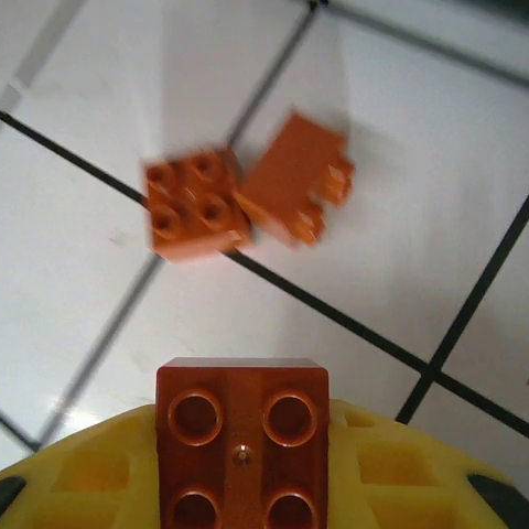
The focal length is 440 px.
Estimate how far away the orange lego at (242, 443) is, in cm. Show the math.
Actual span: about 2.5 cm
Edge pixels: (157, 443), (327, 443)
Apparent span = 327 - 157 = 170 px
Depth = focal length * actual span / apparent span = 440 * 2.5 / 170 = 6.5 cm
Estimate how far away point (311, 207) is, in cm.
12.6
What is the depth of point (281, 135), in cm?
12.8
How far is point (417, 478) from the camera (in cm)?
6.1
